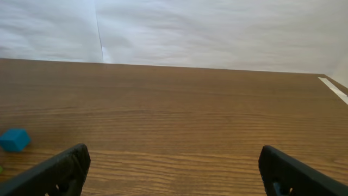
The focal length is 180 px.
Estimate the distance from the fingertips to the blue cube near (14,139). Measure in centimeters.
32.3 centimeters.

